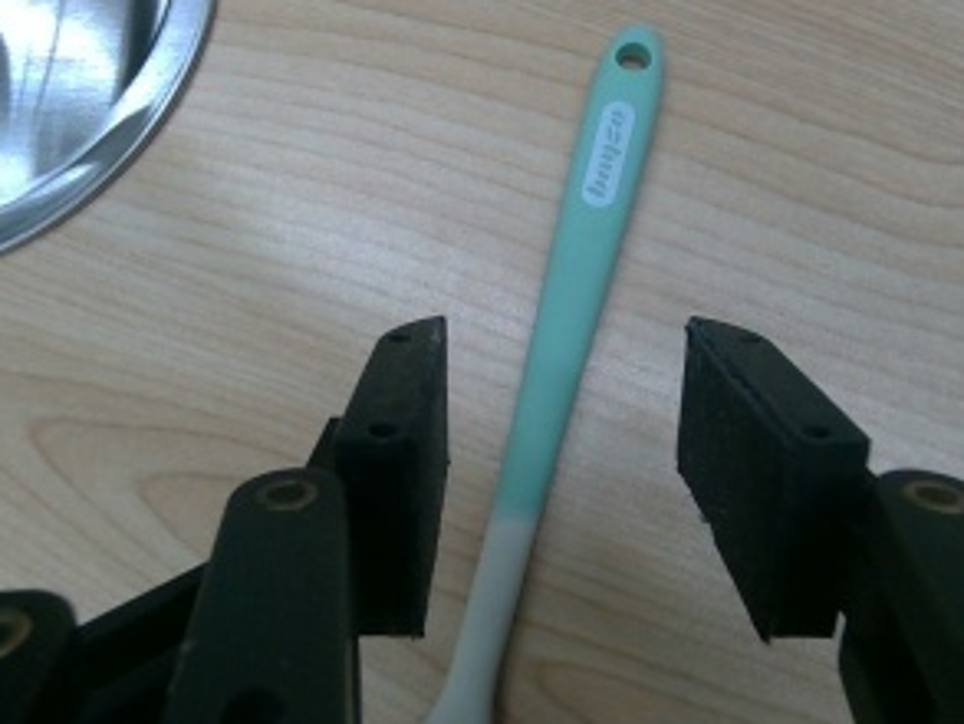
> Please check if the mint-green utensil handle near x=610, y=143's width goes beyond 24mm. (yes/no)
No
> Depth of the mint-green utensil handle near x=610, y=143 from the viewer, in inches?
6.1
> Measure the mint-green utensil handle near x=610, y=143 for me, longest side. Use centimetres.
10.9
